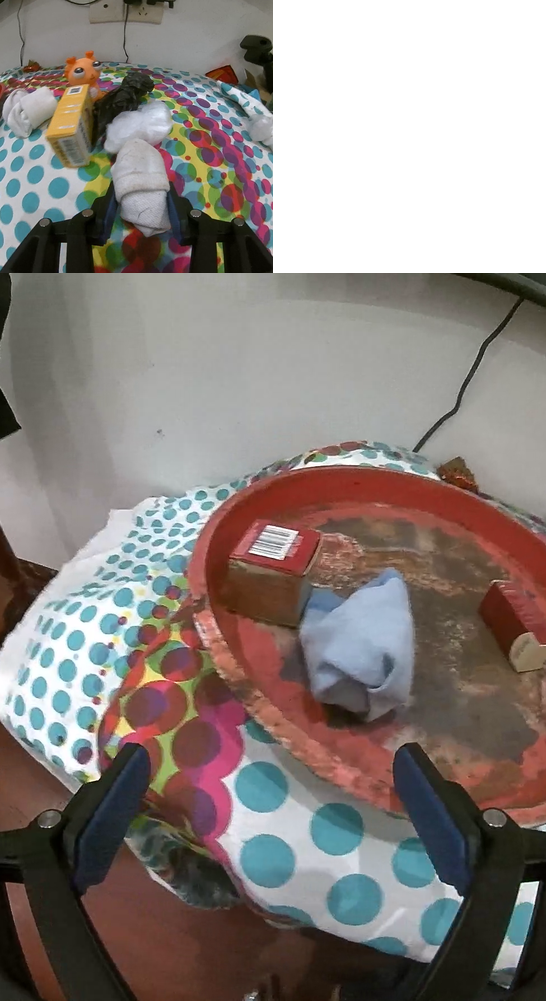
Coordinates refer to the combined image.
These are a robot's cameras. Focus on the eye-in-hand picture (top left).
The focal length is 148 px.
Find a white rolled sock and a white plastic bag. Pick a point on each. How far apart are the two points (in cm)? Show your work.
White rolled sock: pixel (141, 181), depth ≈ 10.0 cm
White plastic bag: pixel (141, 123), depth ≈ 13.8 cm
Difference in the image plane ≈ 4.5 cm
Depth difference = 13.8 − 10.0 = 3.8 cm
Straight-line distance = √(difference in the image plane² + depth difference²) = √(4.5² + 3.8²) = 5.9 cm
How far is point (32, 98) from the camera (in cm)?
15.5
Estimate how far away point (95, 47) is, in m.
0.31
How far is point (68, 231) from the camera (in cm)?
5.9
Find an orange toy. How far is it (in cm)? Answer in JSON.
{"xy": [83, 72], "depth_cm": 17.1}
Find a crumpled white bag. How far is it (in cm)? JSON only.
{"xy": [264, 130], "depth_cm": 16.5}
